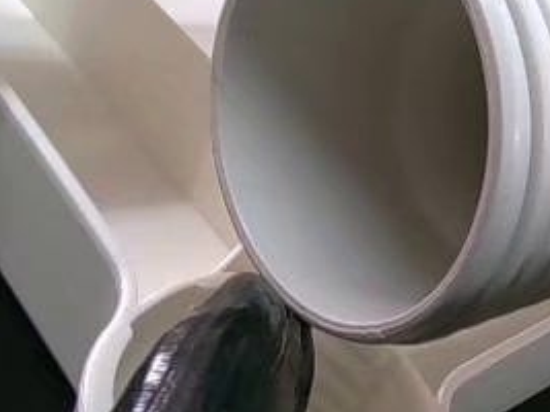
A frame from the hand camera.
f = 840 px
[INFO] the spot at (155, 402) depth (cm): 7
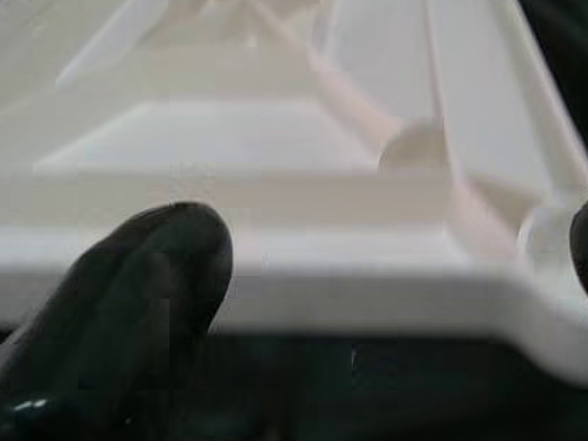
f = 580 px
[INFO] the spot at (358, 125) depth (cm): 27
